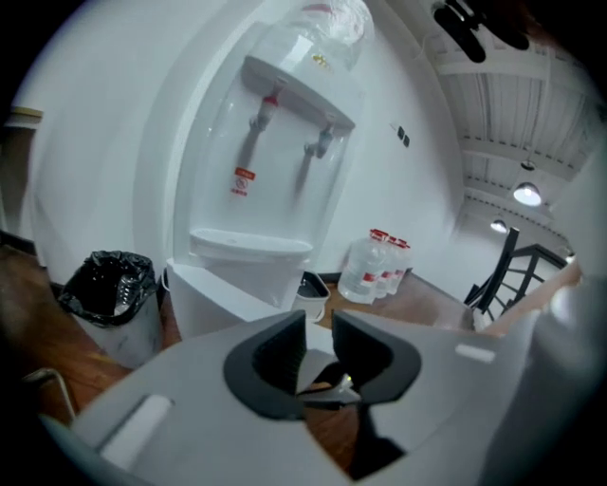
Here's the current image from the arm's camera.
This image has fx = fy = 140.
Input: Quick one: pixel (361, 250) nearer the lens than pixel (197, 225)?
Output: No.
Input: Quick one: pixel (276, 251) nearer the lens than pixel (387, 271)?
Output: Yes.
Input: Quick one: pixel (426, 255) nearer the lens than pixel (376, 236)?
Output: No.
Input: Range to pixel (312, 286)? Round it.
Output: Maybe 0.72 m.
